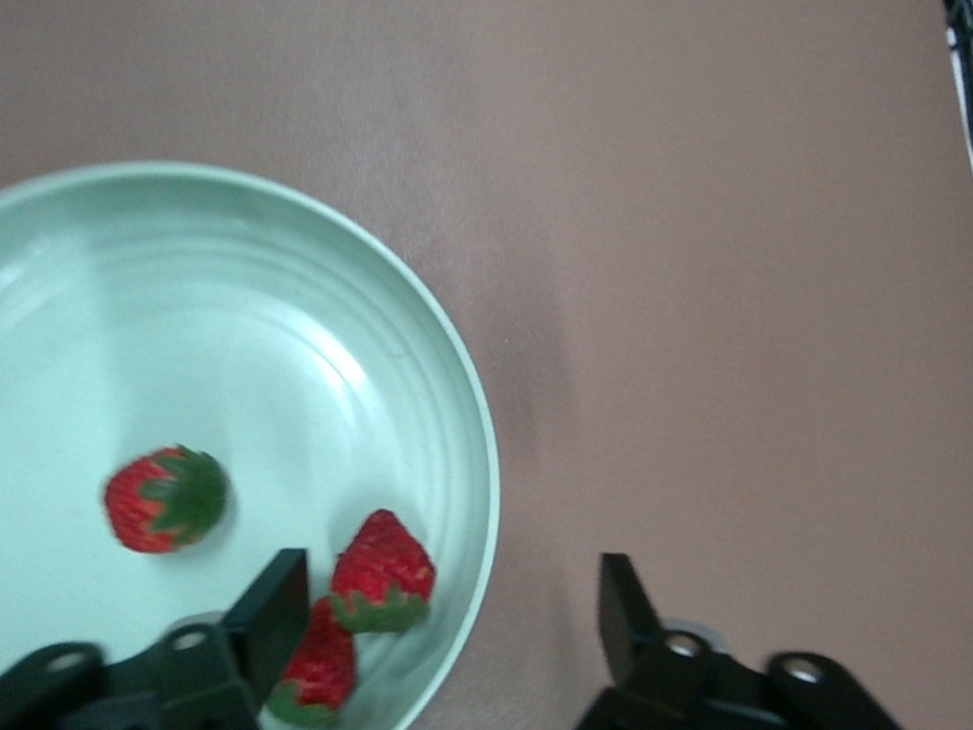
[request] alignment move for the mint-green plate located at [201, 307] in metres?
[reply] Just 0.086 m left and 0.080 m up.
[request] Estimate the sideways and vertical offset of the red strawberry located at [163, 498] from the gripper's line of sight. Report lengths in metres.
[reply] 0.082 m left and 0.026 m up, roughly.
[request] Compute the distance along the gripper's forward axis from the finger tips to the mint-green plate located at [201, 307]. Report lengths in metres.
[reply] Close to 0.038 m.
[request] Report the depth value at the red strawberry located at [163, 498]. Report lengths in metres.
[reply] It's 0.165 m away.
